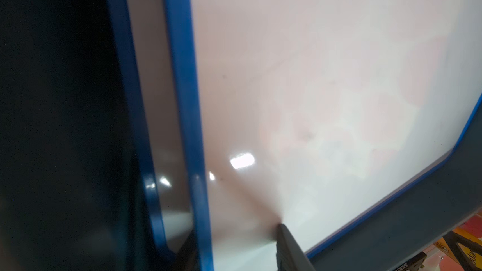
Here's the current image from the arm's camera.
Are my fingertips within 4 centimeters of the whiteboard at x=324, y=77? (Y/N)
N.
